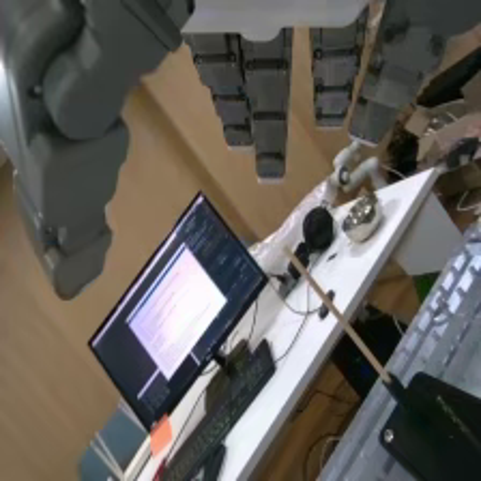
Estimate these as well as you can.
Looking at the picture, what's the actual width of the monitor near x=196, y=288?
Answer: The real-world width of the monitor near x=196, y=288 is close to 0.325 m.
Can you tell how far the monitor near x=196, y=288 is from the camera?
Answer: Relative to the camera, the monitor near x=196, y=288 sits at a depth of 0.979 m.
